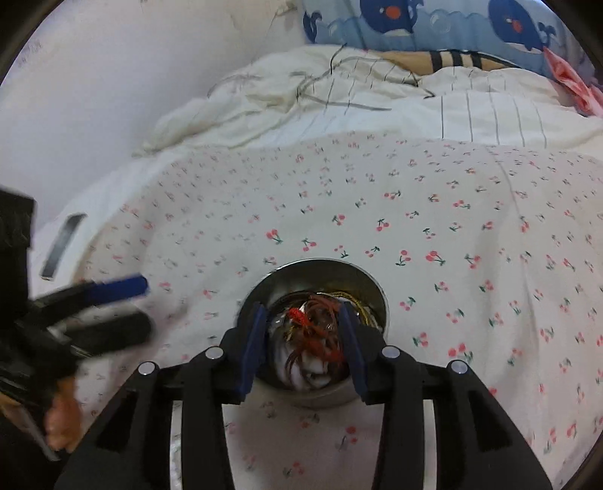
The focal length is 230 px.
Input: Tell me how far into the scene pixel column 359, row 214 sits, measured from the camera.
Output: 9.5 inches
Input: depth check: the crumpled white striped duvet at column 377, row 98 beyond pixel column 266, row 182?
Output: yes
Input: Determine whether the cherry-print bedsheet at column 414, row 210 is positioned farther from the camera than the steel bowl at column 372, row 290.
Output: yes
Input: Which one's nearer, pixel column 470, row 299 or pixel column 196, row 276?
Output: pixel column 470, row 299
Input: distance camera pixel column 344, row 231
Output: 9.2 inches
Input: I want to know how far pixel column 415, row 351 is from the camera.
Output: 5.5 inches
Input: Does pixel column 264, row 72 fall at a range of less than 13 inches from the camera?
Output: no
